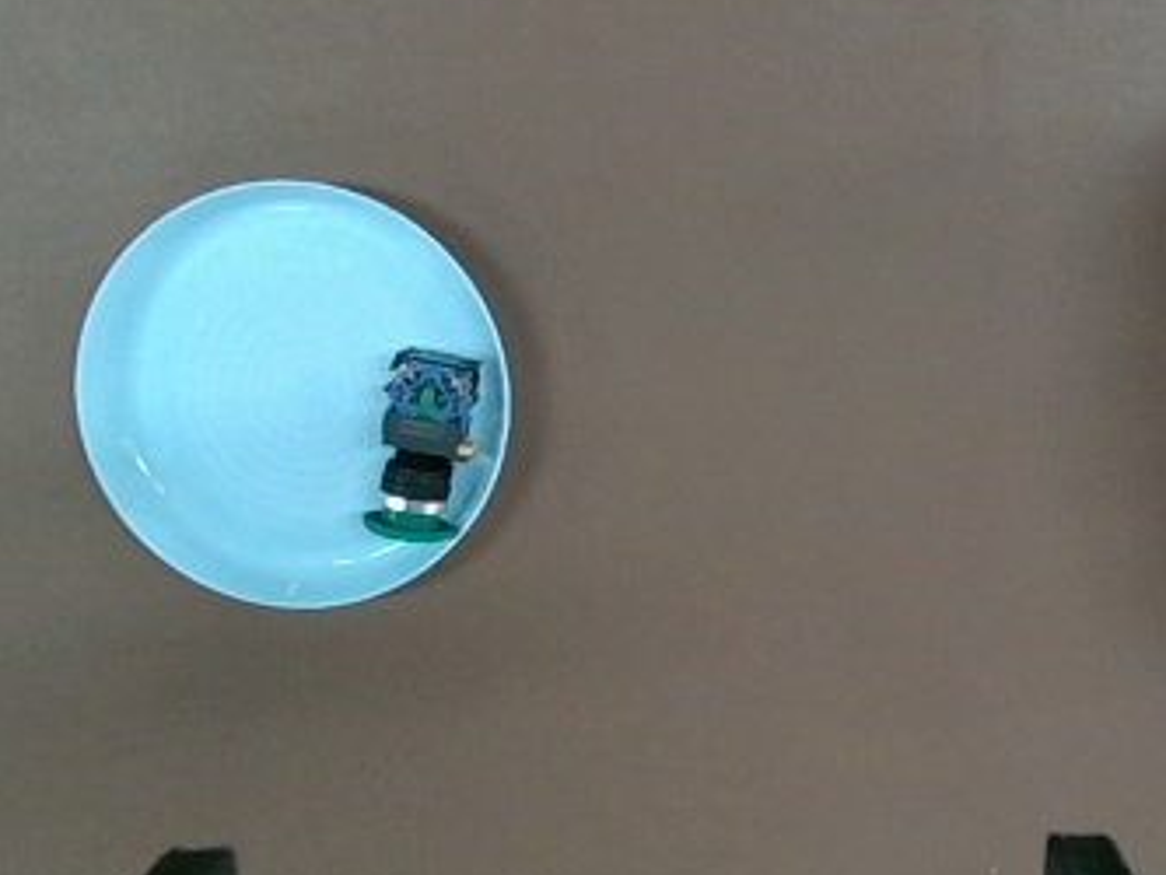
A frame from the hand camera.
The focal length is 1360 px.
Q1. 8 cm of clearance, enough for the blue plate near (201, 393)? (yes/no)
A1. no

